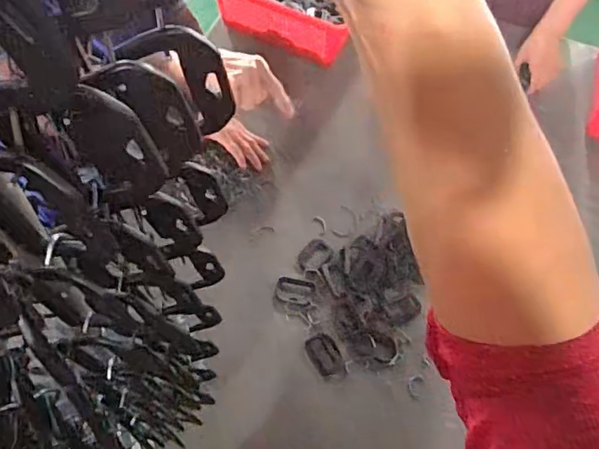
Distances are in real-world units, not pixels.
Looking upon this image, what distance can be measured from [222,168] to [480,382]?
743 mm

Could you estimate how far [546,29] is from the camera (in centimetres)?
106.2

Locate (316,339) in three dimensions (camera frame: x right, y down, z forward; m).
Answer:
(0.026, 0.174, 0.844)

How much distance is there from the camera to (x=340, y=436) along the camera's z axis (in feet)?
2.56

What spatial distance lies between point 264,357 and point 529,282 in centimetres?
62.9

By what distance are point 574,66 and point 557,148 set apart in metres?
0.22

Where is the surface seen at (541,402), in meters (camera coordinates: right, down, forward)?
(0.114, 0.084, 0.265)

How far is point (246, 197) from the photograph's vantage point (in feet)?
3.14

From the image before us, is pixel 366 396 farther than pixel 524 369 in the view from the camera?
Yes

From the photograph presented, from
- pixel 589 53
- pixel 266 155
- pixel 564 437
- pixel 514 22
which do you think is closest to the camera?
pixel 564 437

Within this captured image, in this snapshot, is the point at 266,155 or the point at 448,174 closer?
the point at 448,174

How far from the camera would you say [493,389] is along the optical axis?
27.7 cm

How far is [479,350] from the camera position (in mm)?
283

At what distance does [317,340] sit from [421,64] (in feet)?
2.30

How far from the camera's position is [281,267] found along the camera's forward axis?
902mm

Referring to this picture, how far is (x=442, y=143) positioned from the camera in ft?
0.67

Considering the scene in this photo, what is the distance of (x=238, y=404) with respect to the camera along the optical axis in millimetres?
799

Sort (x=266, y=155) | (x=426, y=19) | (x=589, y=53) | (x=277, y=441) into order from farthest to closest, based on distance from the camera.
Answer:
(x=589, y=53) > (x=266, y=155) > (x=277, y=441) > (x=426, y=19)

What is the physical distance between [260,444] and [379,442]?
6.47 inches

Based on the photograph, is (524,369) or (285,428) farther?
(285,428)

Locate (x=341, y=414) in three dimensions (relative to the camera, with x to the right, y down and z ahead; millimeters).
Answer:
(60, 269, 793)

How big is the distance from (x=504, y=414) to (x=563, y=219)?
10.1 cm

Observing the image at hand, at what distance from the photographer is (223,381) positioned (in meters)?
0.81
